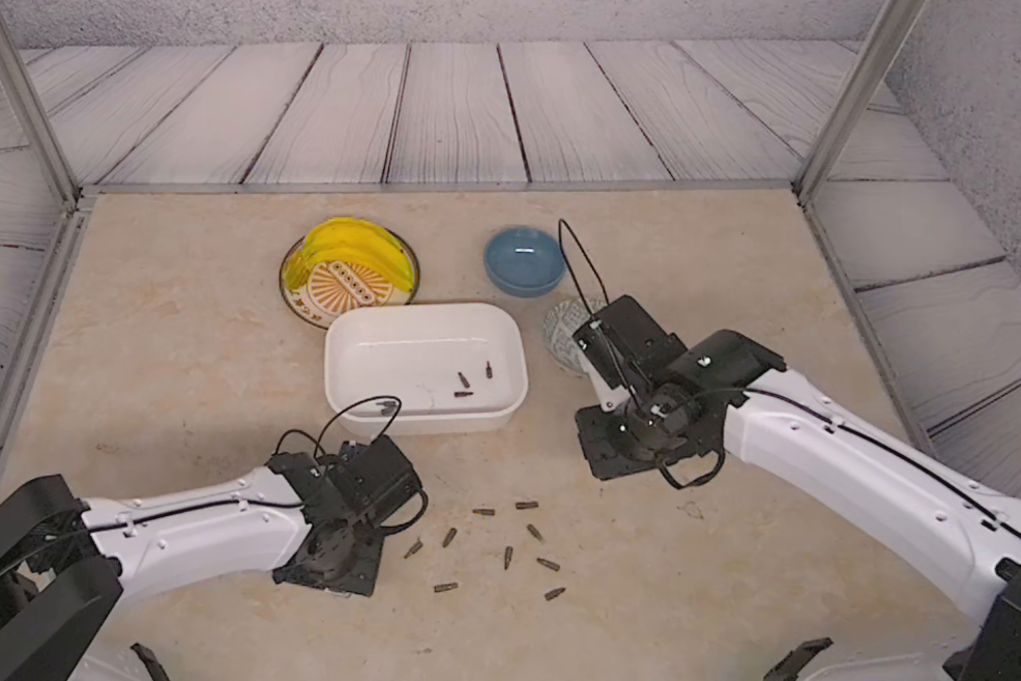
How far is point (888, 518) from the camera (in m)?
0.476
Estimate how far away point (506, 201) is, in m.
1.222
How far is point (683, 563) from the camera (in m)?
0.863
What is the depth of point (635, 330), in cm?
65.2
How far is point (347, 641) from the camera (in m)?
0.810
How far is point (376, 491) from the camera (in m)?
0.689
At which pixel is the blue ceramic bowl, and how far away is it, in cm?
(524, 263), 111.3 cm
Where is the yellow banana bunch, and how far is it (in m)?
(340, 238), 1.093 m
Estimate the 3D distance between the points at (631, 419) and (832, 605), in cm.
37.8
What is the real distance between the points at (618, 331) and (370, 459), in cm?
24.7
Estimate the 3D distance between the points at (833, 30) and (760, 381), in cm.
72.0
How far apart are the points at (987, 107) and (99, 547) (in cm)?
101.7
